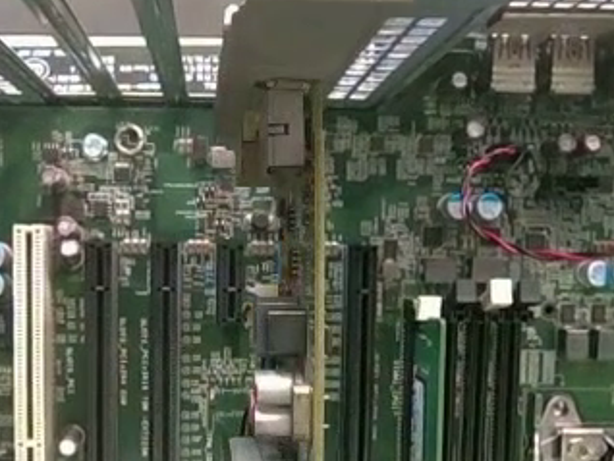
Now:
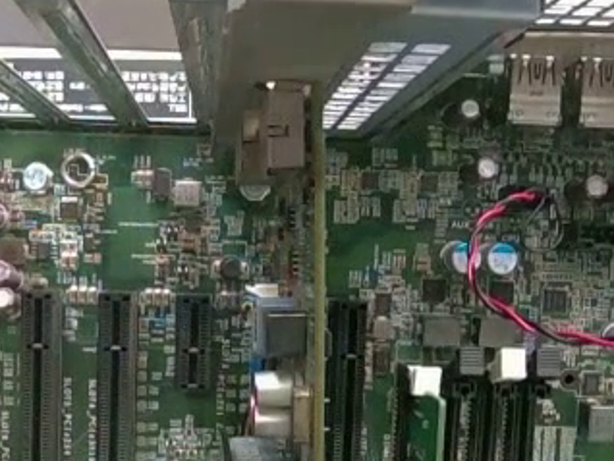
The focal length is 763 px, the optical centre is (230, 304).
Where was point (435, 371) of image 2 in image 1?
[436, 300]
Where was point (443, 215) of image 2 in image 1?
[438, 171]
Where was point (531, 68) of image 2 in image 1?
[510, 45]
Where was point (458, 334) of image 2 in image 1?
[454, 273]
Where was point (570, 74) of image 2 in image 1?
[542, 49]
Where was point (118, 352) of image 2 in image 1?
[168, 292]
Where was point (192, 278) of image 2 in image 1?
[227, 230]
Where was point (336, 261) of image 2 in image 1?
[350, 213]
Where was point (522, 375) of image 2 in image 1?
[509, 301]
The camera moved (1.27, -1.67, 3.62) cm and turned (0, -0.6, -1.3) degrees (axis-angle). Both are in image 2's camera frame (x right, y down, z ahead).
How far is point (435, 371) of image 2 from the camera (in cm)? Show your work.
In image 1: (436, 300)
Lens distortion: small
Corrected for the turn = (436, 300) rotated by (0, 0.6, 1.3) degrees = (445, 305)
Shift in y = 305 - 371 = -66 px
Pixels from centre = 305 - 304 = 1 px
Depth = (focal length * move down - pixels from centre * move ahead) / shift = (763 * (-1.67) - 1 * 3.62) / (-66) = (-1274.21 - 3.62) / (-66) = -1277.83 / (-66) = 19.4 cm
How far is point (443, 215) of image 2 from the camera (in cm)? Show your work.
In image 1: (438, 171)
Lens distortion: small
Corrected for the turn = (438, 171) rotated by (0, 0.6, 1.3) degrees = (450, 175)
Shift in y = 175 - 215 = -40 px
Pixels from centre = 175 - 304 = -129 px
Depth = (focal length * move down - pixels from centre * move ahead) / shift = (763 * (-1.67) - (-129) * 3.62) / (-40) = (-1274.21 - (-466.98)) / (-40) = -807.23 / (-40) = 20.2 cm
